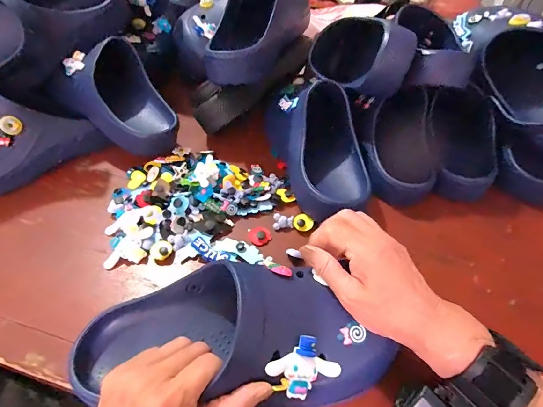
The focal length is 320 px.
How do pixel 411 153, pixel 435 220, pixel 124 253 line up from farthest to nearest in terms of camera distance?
pixel 411 153 > pixel 435 220 > pixel 124 253

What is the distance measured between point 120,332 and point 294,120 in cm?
32.2

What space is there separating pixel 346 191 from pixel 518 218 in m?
0.221

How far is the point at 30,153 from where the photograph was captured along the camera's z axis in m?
0.446

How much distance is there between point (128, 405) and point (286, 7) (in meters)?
0.499

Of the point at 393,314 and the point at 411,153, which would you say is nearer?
the point at 393,314

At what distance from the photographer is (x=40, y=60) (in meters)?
0.432

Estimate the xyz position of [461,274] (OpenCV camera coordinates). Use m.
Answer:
(0.214, 0.080, 0.358)

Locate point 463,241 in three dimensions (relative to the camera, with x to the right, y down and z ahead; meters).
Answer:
(0.233, 0.046, 0.387)

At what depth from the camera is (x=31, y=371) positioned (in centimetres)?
29.1

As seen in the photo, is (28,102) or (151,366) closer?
(151,366)

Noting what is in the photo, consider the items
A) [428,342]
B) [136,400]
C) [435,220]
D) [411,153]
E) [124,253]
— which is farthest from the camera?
[411,153]

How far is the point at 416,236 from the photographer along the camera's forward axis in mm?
395

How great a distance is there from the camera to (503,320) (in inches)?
12.62

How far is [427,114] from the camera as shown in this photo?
1.469 ft

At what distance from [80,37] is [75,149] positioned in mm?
164

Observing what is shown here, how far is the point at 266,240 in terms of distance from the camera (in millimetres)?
384

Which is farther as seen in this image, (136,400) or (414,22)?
(414,22)

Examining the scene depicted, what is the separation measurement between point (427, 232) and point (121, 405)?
36.2cm

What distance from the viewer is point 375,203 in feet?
1.383

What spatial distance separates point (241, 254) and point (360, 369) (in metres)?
0.171

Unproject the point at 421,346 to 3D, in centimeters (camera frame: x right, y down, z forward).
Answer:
(10.8, 10.4, 23.1)

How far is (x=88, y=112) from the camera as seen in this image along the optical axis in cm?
47.4
